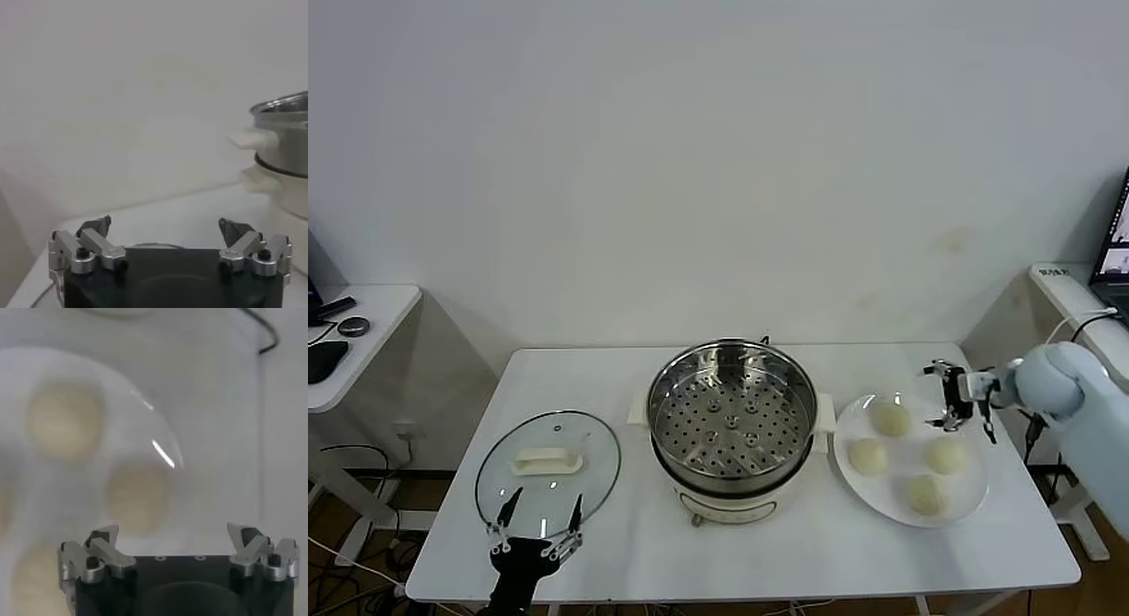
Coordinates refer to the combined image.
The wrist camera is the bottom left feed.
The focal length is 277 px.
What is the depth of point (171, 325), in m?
0.399
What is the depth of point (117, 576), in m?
0.149
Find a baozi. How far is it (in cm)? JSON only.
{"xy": [139, 494], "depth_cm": 34.6}
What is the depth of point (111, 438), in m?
0.329
